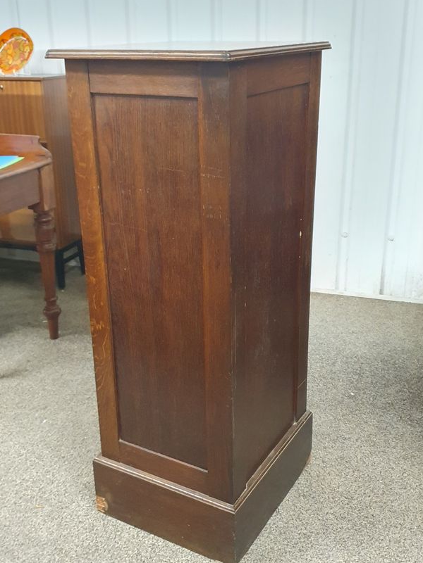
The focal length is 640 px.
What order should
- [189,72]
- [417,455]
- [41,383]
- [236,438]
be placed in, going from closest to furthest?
[189,72], [236,438], [417,455], [41,383]

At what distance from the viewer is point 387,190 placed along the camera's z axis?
3403 millimetres

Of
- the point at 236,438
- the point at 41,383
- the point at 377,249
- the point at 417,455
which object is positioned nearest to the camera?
the point at 236,438

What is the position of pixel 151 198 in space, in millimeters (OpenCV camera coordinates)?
(-147, -204, 1588)

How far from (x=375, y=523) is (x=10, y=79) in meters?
2.92

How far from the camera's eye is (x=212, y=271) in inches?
61.0

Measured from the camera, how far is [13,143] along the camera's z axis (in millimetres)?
3091

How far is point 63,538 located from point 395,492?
41.4 inches

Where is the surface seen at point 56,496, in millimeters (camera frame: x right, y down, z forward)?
(-505, 703, 2090)

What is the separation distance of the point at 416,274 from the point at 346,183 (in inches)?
24.8

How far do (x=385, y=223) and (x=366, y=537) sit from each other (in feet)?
6.45

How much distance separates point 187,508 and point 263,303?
62 cm

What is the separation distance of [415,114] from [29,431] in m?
2.36

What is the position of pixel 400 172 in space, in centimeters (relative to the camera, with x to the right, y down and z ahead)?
(98, -57, 335)

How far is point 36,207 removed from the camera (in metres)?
2.99

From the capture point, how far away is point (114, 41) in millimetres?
3739

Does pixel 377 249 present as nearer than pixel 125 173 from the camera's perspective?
No

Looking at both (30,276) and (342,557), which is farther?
(30,276)

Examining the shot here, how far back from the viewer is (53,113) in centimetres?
360

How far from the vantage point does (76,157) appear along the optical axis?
165 centimetres

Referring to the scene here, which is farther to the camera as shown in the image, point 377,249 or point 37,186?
point 377,249

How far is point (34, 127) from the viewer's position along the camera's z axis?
3578 millimetres

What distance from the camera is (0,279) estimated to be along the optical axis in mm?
4083
